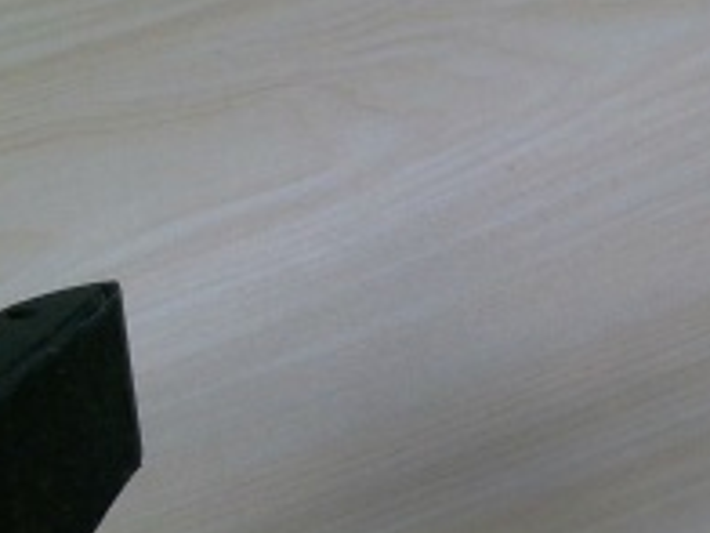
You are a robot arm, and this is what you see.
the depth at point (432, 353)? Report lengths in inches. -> approx. 7.4 inches
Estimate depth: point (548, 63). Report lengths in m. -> approx. 0.210 meters
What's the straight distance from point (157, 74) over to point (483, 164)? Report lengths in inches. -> approx. 3.6 inches
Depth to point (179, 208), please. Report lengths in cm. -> approx. 21.0 centimeters
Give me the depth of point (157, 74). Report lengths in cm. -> approx. 22.5 centimeters
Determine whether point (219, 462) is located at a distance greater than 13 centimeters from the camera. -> yes
